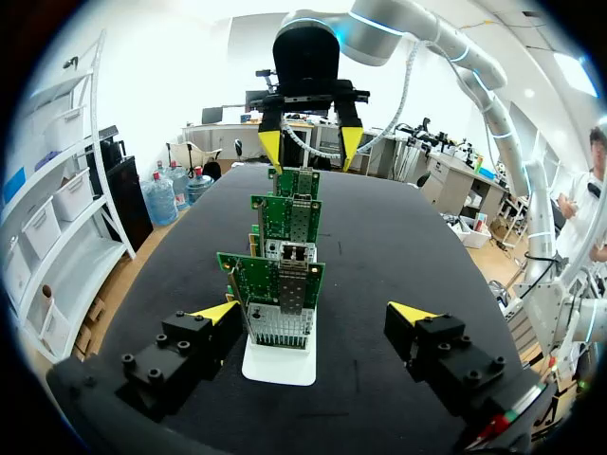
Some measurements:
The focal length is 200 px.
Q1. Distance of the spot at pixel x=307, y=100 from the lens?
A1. The depth of the spot at pixel x=307, y=100 is 7.3 inches.

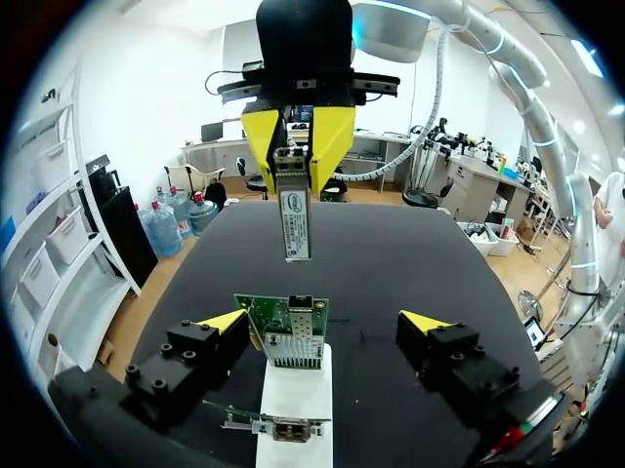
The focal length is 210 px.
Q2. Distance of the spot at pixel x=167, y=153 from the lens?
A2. The depth of the spot at pixel x=167, y=153 is 67.9 inches.

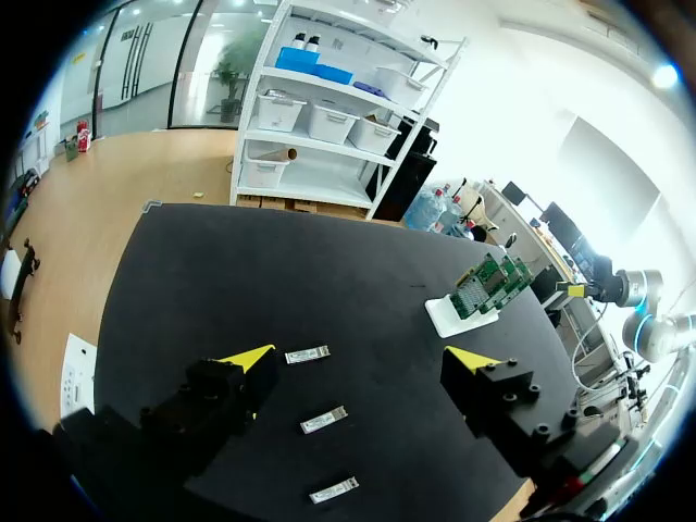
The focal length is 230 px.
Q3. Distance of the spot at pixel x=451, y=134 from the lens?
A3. The depth of the spot at pixel x=451, y=134 is 77.9 inches.

